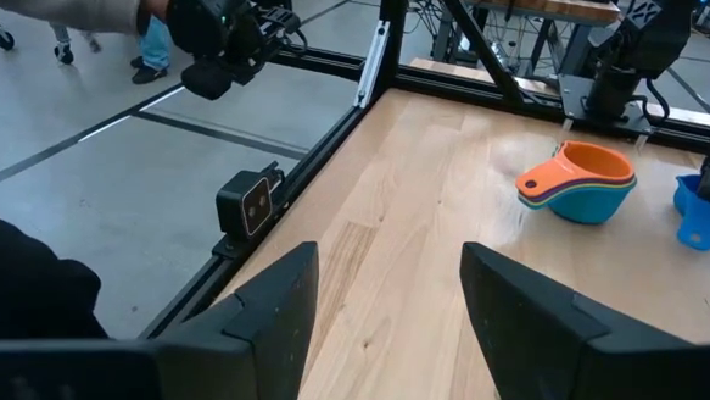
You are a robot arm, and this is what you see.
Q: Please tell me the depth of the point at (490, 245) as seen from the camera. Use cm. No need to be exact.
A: It's about 40cm away.
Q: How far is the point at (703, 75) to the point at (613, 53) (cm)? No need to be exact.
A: About 438cm.
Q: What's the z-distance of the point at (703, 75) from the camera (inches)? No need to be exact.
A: Roughly 145in.
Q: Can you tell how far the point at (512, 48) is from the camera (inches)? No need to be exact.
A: About 108in.
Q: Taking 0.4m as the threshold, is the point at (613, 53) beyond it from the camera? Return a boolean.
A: true
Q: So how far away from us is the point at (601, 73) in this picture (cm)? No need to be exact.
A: Looks like 59cm.
